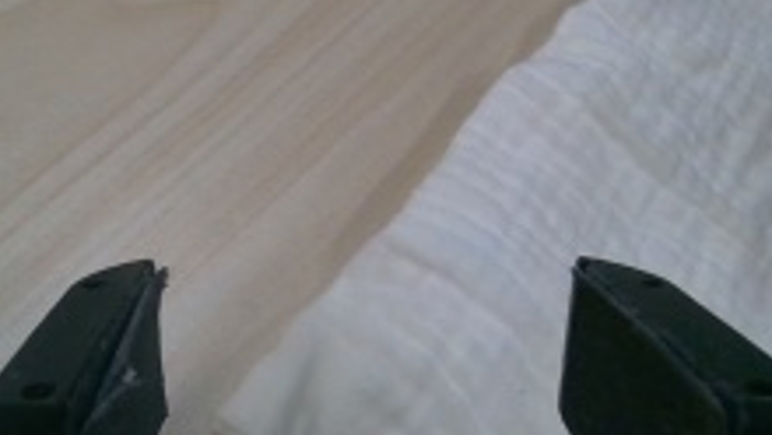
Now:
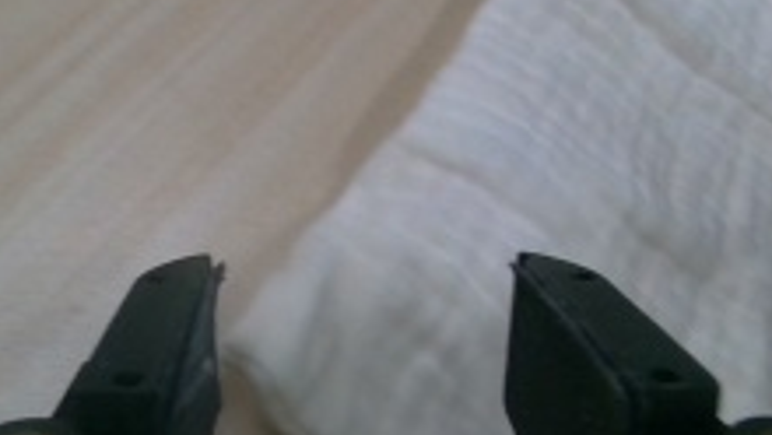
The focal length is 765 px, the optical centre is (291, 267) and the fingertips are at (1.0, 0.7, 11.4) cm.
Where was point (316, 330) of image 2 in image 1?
[297, 406]
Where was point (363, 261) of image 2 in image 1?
[344, 346]
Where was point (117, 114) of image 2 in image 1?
[137, 201]
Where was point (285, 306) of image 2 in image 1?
[272, 383]
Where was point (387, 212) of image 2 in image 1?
[369, 303]
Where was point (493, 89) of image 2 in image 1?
[470, 196]
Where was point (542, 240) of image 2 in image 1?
[507, 334]
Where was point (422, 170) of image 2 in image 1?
[402, 266]
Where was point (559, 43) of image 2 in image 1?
[535, 156]
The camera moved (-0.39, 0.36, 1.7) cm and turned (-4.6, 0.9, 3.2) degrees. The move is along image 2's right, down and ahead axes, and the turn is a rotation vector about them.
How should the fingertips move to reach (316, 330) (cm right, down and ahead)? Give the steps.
Match in image 1: (297, 406)
Lens distortion: small
Corrected for the turn = (297, 406) rotated by (4.6, -0.9, -3.2) degrees = (291, 343)
Disparity in x = 291 - 316 = -25 px
Pixels from centre = 291 - 291 = 0 px
Depth = (focal length * move right - pixels from centre * move ahead) / disparity = (765 * (-0.39) - 0 * 1.7) / (-25) = (-298.35 - 0) / (-25) = -298.35 / (-25) = 11.9 cm
Right of the camera = (x - centre x) * depth / focal length = (316 - 291) * 11.9 / 765 = 0.4 cm
Down from the camera = (y - centre y) * depth / focal length = (330 - 267) * 11.9 / 765 = 1.0 cm
Offset = (right, down, depth) - fingertips = (0.4, 1.0, 11.9) - (1.0, 0.7, 11.4) = (-0.6, 0.3, 0.5) cm
Between the fingers? yes
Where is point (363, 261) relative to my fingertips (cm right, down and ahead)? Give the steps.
Match in image 1: (344, 346)
Lens distortion: small
Corrected for the turn = (344, 346) rotated by (4.6, -0.9, -3.2) degrees = (334, 282)
Disparity in x = 334 - 363 = -29 px
Pixels from centre = 334 - 291 = 43 px
Depth = (focal length * move right - pixels from centre * move ahead) / disparity = (765 * (-0.39) - 43 * 1.7) / (-29) = (-298.35 - 73.1) / (-29) = -371.45 / (-29) = 12.8 cm
Right of the camera = (x - centre x) * depth / focal length = (363 - 291) * 12.8 / 765 = 1.2 cm
Down from the camera = (y - centre y) * depth / focal length = (261 - 267) * 12.8 / 765 = -0.1 cm
Offset = (right, down, depth) - fingertips = (1.2, -0.1, 12.8) - (1.0, 0.7, 11.4) = (0.2, -0.8, 1.4) cm
Between the fingers? no
